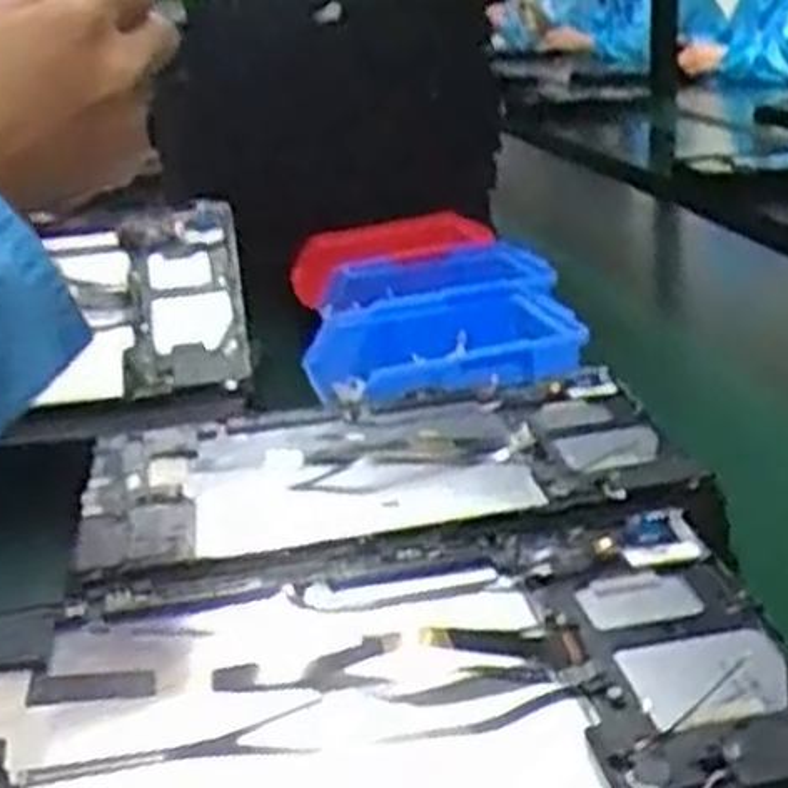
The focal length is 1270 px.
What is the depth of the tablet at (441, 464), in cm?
52.2
